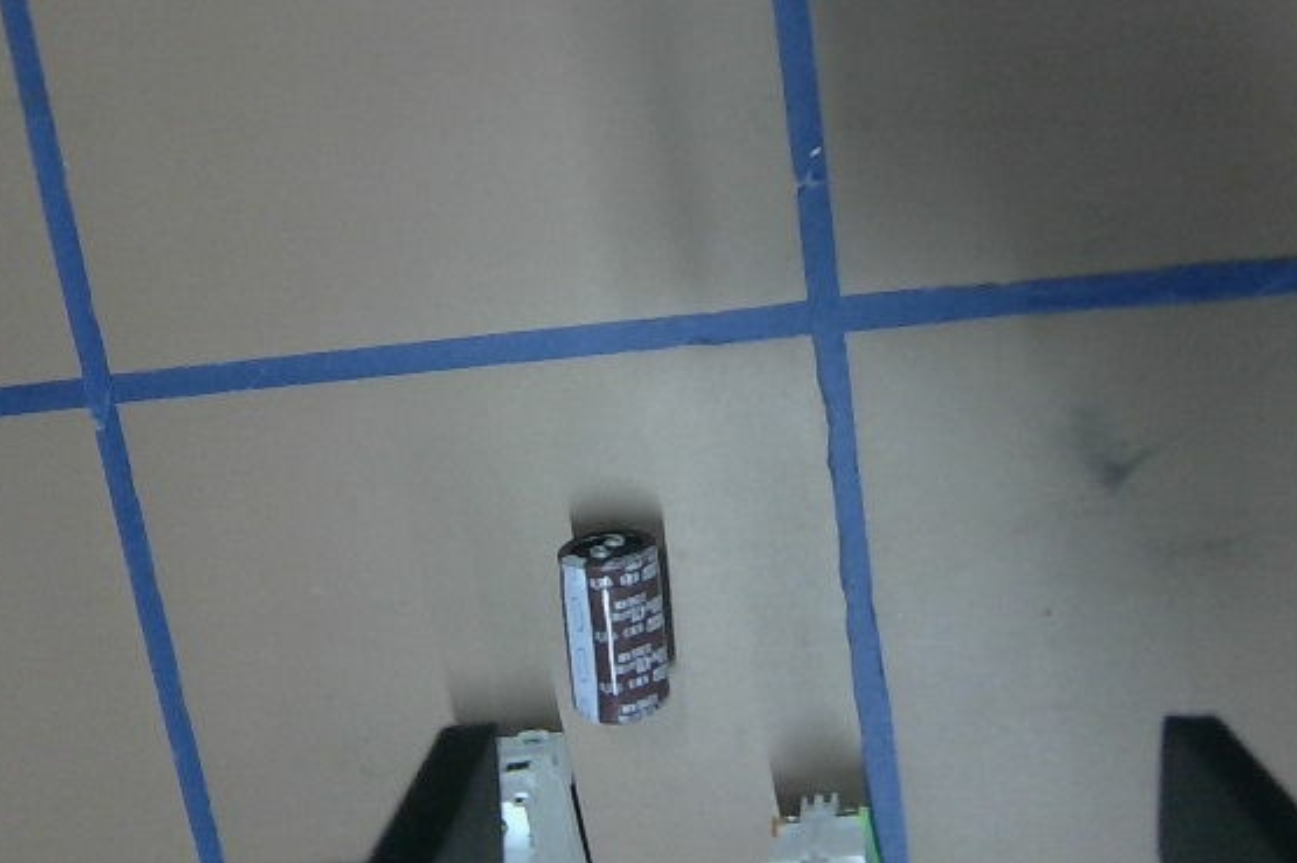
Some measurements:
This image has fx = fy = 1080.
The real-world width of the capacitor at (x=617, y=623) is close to 33 millimeters.
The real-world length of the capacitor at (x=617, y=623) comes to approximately 64 millimeters.
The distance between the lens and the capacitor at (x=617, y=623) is 315 millimeters.
